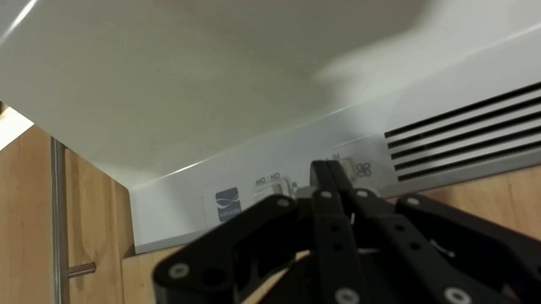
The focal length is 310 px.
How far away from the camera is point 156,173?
27.8 centimetres

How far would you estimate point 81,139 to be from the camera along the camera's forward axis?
23.7 cm

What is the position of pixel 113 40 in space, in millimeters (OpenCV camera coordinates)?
(-82, -58, 161)

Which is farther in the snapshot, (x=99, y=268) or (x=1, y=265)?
(x=1, y=265)

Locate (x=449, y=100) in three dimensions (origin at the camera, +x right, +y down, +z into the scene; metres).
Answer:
(0.094, -0.028, 0.165)

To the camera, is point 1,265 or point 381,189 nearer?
point 381,189

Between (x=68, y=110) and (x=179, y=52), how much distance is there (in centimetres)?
10.0

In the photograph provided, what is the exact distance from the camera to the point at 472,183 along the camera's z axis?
0.151 meters

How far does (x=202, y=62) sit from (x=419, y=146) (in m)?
0.129

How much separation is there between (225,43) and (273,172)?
9.5 centimetres

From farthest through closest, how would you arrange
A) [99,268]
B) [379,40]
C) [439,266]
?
[99,268], [379,40], [439,266]

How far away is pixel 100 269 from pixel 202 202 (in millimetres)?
152

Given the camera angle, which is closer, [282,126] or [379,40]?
[379,40]

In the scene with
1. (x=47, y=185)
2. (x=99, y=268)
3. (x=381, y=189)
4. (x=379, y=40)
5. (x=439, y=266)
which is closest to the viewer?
(x=439, y=266)

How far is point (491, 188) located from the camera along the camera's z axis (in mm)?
146

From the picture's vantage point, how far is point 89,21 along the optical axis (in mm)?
152

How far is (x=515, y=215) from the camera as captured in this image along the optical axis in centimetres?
13.9

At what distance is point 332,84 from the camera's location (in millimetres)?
182

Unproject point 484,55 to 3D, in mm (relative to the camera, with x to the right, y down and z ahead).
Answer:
(107, -49, 157)

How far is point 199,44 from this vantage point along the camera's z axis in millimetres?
162

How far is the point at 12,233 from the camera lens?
0.444 m

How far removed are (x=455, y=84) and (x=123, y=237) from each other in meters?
0.307

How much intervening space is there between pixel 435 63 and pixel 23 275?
52.4cm
